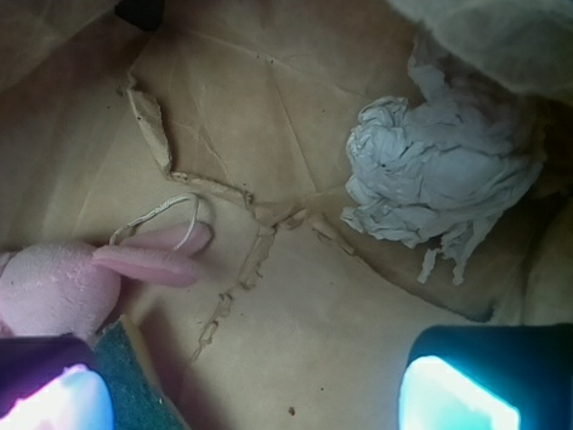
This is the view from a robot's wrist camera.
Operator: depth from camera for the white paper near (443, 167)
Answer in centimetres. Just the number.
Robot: 9.3
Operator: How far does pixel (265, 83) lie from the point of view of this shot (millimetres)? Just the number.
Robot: 139
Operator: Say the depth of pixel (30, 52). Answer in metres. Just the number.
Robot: 0.090
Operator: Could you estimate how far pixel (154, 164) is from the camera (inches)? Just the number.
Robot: 5.5
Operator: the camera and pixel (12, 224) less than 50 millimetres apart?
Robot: no
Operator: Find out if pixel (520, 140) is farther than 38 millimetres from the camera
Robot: yes
